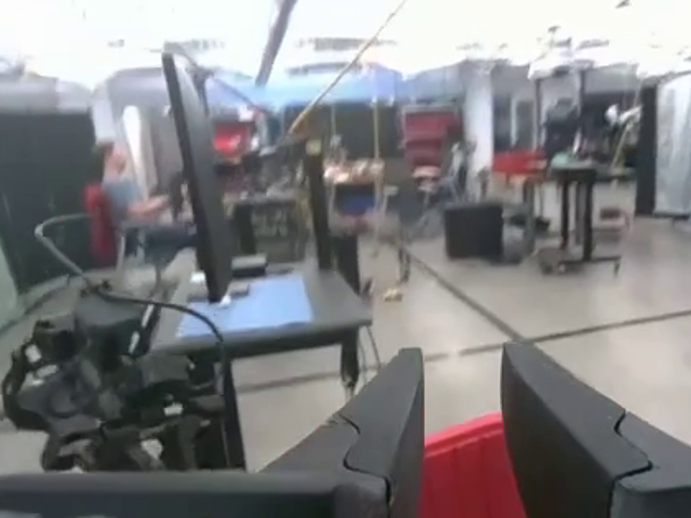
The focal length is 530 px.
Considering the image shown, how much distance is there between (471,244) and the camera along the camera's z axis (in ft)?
15.627

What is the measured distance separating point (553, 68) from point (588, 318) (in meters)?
2.818

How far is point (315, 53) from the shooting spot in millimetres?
4795

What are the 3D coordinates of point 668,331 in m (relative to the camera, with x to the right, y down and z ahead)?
(1.933, 0.432, 2.980)

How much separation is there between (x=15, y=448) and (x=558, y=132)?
4.806 metres

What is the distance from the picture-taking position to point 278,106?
4.841 metres

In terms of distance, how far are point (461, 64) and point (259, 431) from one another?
13.133 ft

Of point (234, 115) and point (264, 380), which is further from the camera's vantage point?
point (234, 115)

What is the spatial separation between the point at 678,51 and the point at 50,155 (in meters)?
5.538

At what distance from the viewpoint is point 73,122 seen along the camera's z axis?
15.132 ft

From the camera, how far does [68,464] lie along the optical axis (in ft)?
1.798

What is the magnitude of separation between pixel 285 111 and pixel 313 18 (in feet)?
2.657

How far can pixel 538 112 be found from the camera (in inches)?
198.81

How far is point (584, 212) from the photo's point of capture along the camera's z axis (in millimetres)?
4523

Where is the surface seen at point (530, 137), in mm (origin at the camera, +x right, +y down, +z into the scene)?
(1813, -1195, 5101)

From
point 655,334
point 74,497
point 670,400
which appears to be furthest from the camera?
point 655,334

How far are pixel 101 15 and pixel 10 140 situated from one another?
1144 millimetres

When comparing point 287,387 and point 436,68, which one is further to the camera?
point 436,68

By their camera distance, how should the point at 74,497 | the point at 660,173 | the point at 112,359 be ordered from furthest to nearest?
the point at 660,173
the point at 112,359
the point at 74,497

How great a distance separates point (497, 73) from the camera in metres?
4.991

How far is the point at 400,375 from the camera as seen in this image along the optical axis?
8.8cm

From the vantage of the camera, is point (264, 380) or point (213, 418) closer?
point (213, 418)

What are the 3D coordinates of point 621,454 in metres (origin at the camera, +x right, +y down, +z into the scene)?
(0.032, 0.023, 0.059)
